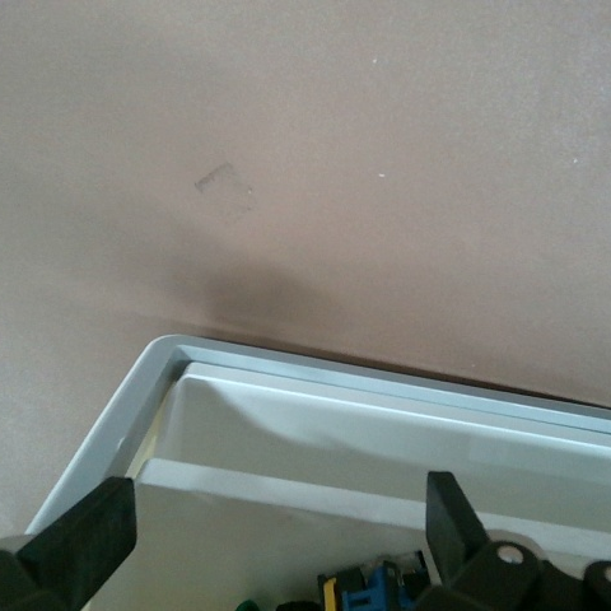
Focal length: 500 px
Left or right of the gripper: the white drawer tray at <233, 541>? That's left.
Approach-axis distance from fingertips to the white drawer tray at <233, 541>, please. Estimated 0.018 meters.
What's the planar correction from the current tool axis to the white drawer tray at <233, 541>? Move the gripper 0.019 meters to the left and 0.026 meters down.
